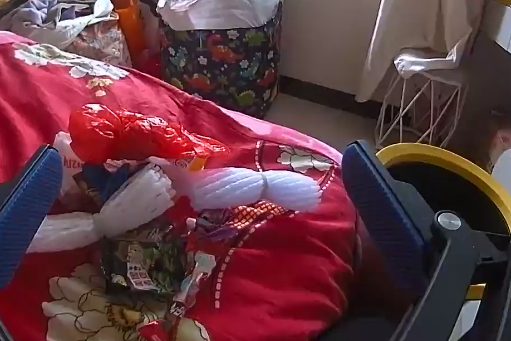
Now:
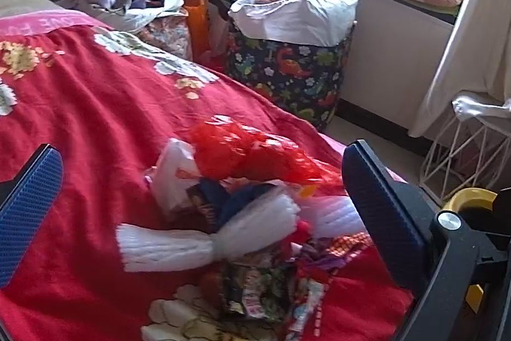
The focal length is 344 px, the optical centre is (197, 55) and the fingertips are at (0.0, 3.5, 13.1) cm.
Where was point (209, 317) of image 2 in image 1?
[101, 291]
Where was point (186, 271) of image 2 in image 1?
[76, 250]
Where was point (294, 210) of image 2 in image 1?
[164, 183]
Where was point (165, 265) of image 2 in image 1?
[52, 245]
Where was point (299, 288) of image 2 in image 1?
[188, 261]
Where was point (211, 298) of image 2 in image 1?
[101, 273]
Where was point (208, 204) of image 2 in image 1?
[93, 188]
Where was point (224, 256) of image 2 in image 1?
[105, 232]
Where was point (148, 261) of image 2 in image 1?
[36, 242]
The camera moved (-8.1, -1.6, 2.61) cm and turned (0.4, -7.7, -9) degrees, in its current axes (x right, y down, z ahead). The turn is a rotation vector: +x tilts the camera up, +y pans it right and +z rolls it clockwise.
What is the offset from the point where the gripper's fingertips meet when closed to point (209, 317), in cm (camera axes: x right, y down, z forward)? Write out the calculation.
Same point in image 1: (101, 291)
Lens distortion: too large to triangulate
Depth by eye ≈ 19.4 cm
Right of the camera ≈ 0.8 cm
Down from the camera ≈ 18.8 cm
Offset = (right, down, depth) - fingertips = (0.8, 18.8, 19.4) - (0.0, 3.5, 13.1) = (0.8, 15.3, 6.3) cm
Between the fingers? no
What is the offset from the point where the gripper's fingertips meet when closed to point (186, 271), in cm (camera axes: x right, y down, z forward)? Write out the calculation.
Same point in image 1: (76, 250)
Lens distortion: too large to triangulate
Depth by eye ≈ 23.3 cm
Right of the camera ≈ -0.9 cm
Down from the camera ≈ 17.1 cm
Offset = (right, down, depth) - fingertips = (-0.9, 17.1, 23.3) - (0.0, 3.5, 13.1) = (-0.9, 13.6, 10.2) cm
Between the fingers? no
